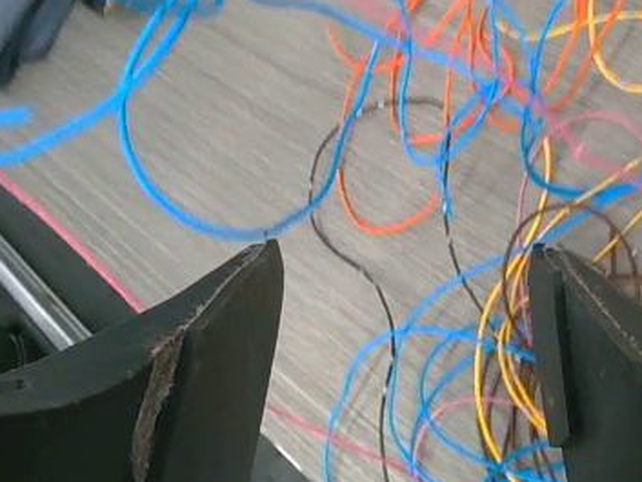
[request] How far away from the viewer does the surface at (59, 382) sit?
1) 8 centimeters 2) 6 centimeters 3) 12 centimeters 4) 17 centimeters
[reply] 1
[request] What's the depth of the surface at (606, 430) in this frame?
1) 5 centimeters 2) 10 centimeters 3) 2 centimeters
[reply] 2
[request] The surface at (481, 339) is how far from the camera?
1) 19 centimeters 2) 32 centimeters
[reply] 2
